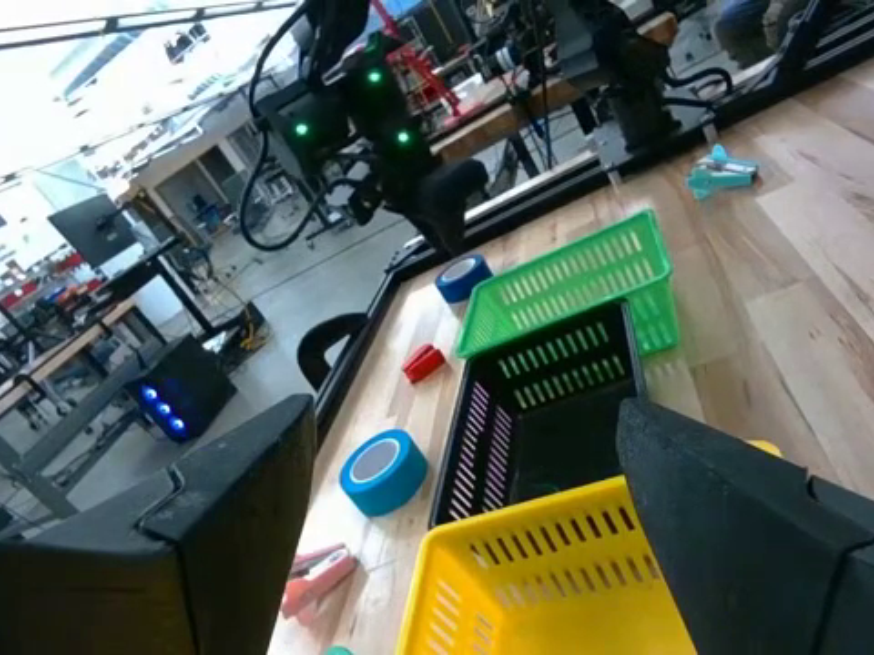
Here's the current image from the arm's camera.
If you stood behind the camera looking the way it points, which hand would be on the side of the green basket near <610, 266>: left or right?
right
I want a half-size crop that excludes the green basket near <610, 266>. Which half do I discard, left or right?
right
